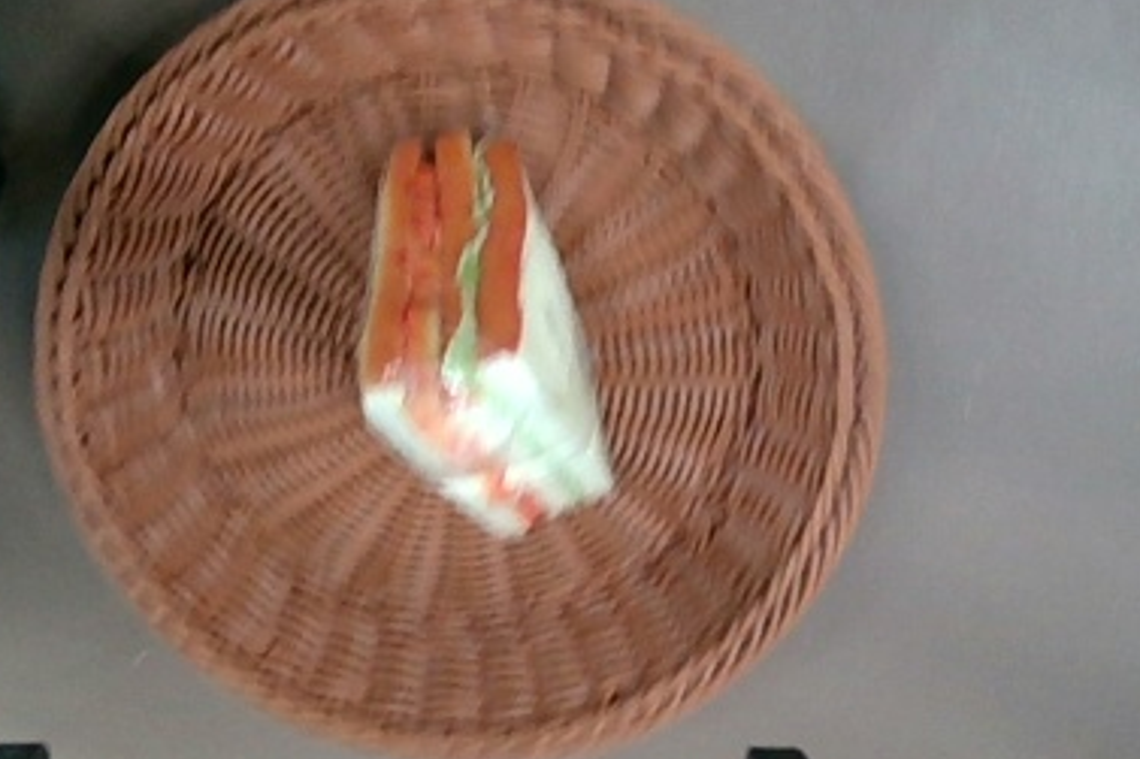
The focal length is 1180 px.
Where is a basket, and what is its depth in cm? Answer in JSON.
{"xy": [733, 551], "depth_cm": 43.8}
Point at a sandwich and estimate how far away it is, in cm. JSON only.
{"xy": [479, 337], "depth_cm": 32.0}
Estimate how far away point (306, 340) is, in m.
0.440
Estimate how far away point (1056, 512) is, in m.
0.462
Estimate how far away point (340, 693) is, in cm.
45.8
